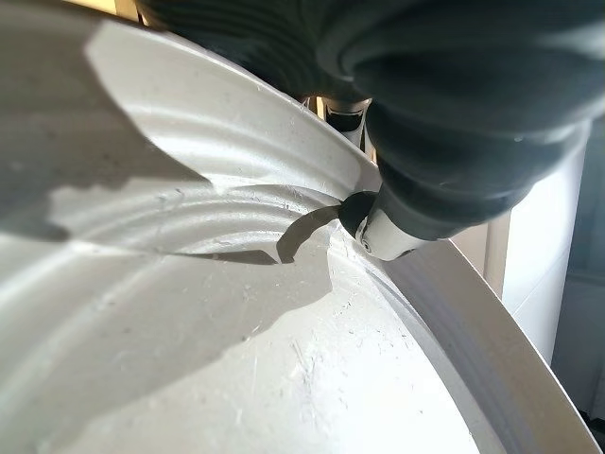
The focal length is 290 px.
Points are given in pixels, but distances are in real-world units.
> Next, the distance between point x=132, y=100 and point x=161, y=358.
Estimated: 6.4 centimeters.
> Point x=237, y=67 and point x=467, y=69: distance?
They're about 5.1 centimeters apart.
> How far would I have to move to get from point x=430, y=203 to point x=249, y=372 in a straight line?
Approximately 6.7 centimeters.
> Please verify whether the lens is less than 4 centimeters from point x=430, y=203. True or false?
false
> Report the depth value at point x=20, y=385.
6.0 centimeters or so.
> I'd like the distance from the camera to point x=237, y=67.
Depth: 7.2 centimeters.
